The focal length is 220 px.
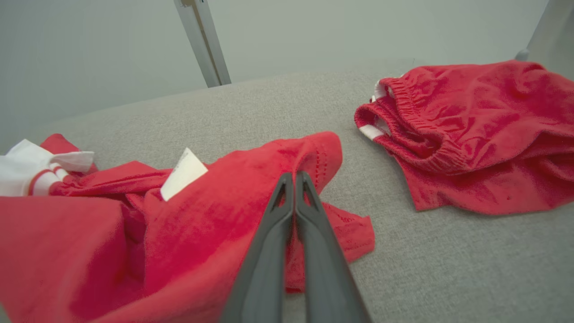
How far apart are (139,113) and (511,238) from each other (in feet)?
1.454

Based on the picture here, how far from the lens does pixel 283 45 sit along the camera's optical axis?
2.064 ft

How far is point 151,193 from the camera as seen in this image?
0.511 ft

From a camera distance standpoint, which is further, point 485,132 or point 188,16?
point 188,16

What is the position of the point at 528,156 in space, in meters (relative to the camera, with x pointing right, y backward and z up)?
(0.168, -0.146, 0.004)

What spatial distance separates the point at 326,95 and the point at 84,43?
0.676 m

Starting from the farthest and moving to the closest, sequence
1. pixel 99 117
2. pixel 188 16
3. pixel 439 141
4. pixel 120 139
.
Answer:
pixel 188 16 → pixel 99 117 → pixel 120 139 → pixel 439 141

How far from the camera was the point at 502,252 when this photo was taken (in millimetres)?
138

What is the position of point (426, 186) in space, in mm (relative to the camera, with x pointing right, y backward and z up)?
(101, -159, -18)

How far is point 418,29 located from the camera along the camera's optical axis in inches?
25.21

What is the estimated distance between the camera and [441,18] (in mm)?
625

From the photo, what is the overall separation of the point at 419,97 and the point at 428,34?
2.083 ft

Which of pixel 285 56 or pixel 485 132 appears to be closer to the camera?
pixel 485 132

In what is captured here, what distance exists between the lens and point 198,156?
0.234 meters

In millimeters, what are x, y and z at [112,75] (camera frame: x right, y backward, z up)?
(-498, -618, 247)

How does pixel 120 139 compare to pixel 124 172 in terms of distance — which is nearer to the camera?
pixel 124 172

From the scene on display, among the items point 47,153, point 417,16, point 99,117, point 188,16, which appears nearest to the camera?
point 47,153

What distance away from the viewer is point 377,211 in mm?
167

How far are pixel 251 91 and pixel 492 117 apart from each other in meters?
0.290

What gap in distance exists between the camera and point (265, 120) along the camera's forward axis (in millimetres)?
271

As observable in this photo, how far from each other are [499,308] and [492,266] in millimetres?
25

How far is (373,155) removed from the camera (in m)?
0.207

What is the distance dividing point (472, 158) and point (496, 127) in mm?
41
